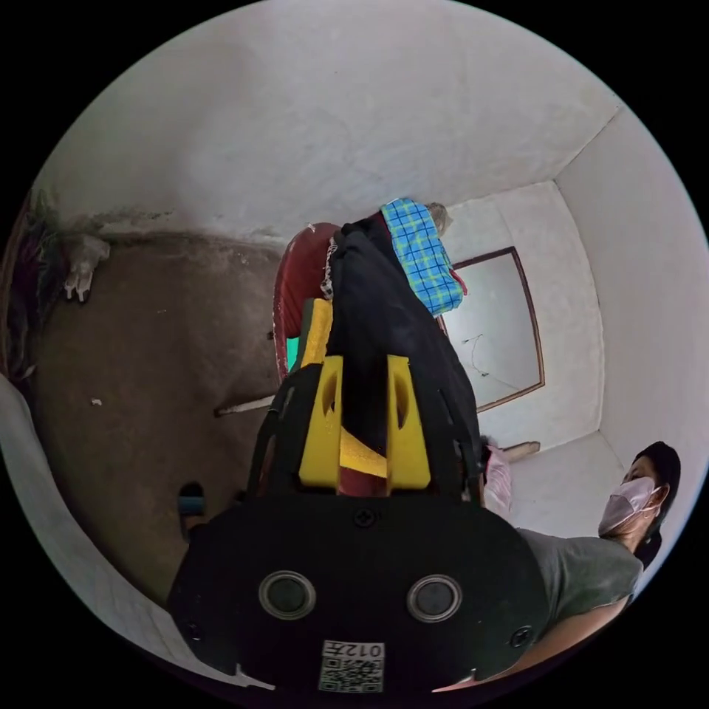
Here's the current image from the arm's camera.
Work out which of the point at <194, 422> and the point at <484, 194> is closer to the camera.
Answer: the point at <194, 422>
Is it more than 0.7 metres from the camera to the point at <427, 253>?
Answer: yes
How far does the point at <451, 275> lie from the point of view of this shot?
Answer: 1.55 metres
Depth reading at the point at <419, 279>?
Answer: 1.64 metres
